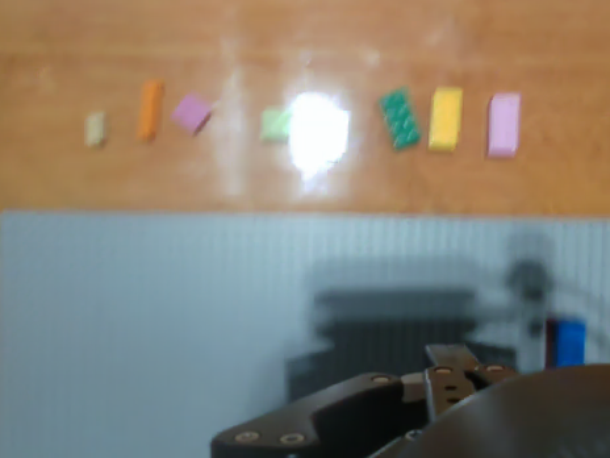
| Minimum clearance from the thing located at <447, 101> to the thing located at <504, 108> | 15 mm |
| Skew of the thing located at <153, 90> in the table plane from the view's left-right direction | 85 deg |
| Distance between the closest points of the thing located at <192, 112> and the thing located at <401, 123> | 100 mm |
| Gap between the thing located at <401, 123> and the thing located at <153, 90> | 128 mm |
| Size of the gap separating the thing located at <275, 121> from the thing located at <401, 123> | 53 mm |
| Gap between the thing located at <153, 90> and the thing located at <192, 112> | 11 mm |
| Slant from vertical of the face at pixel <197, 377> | 89 deg |
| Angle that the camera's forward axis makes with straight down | 2 deg |
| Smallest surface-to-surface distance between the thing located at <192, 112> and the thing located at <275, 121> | 30 mm |
